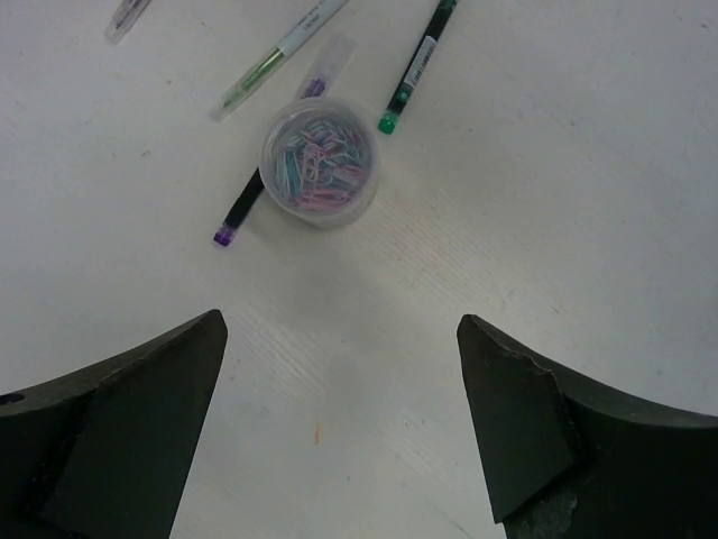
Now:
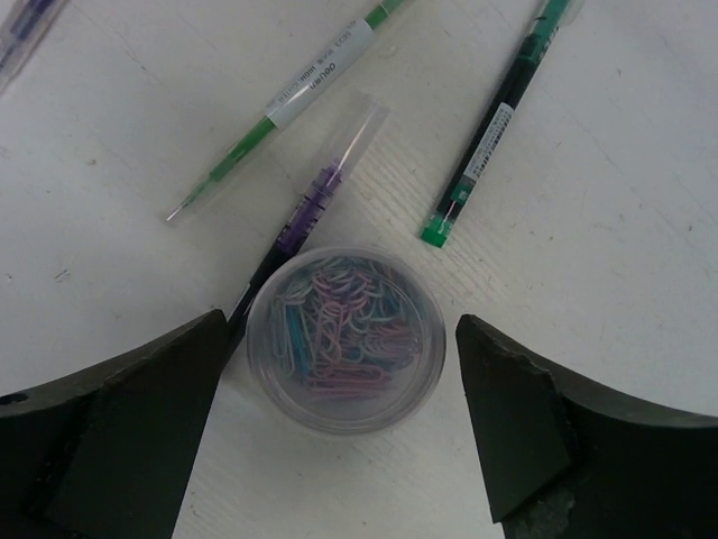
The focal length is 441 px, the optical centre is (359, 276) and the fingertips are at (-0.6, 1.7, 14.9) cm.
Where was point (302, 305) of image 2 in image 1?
[294, 151]
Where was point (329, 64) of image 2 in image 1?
[315, 15]
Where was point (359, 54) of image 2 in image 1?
[335, 10]
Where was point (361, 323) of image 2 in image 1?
[331, 159]
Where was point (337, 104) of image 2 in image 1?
[321, 42]
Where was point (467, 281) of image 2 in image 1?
[411, 160]
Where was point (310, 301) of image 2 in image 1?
[299, 148]
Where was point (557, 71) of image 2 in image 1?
[467, 18]
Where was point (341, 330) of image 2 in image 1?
[318, 163]
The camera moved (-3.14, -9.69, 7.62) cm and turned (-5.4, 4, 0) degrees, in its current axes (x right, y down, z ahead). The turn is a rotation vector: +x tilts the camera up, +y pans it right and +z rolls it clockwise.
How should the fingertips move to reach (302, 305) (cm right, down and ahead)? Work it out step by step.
Match in image 1: (294, 151)
Lens distortion: small
Without the rotation = (294, 151) rotated by (5.4, -4, 0) degrees = (259, 103)
Shift in y = 103 - 305 = -202 px
Pixels from centre = 103 - 276 = -173 px
Depth = (focal length · move down - pixels from centre · move ahead) / shift = (441 · (-9.69) - (-173) · 7.62) / (-202) = (-4273.29 - (-1318.26)) / (-202) = -2955.03 / (-202) = 14.6 cm
Right of the camera = (x - centre x) · depth / focal length = (302 - 359) · 14.6 / 441 = -1.9 cm
Down from the camera = (y - centre y) · depth / focal length = (305 - 276) · 14.6 / 441 = 1.0 cm
From the fingertips = (right, down, depth) - fingertips = (-1.9, 1.0, 14.6) - (-0.6, 1.7, 14.9) = (-1.3, -0.7, -0.3) cm
Would closing now pinch that exact spot? yes
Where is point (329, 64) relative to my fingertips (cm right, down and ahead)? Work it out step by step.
Match in image 1: (315, 15)
Lens distortion: small
Without the rotation = (315, 15) rotated by (5.4, -4, 0) degrees = (280, -48)
Shift in y = -48 - 64 = -112 px
Pixels from centre = -48 - 276 = -324 px
Depth = (focal length · move down - pixels from centre · move ahead) / shift = (441 · (-9.69) - (-324) · 7.62) / (-112) = (-4273.29 - (-2468.88)) / (-112) = -1804.41 / (-112) = 16.1 cm
Right of the camera = (x - centre x) · depth / focal length = (329 - 359) · 16.1 / 441 = -1.1 cm
Down from the camera = (y - centre y) · depth / focal length = (64 - 276) · 16.1 / 441 = -7.7 cm
From the fingertips = (right, down, depth) - fingertips = (-1.1, -7.7, 16.1) - (-0.6, 1.7, 14.9) = (-0.5, -9.4, 1.2) cm
Would closing now pinch that exact spot? no
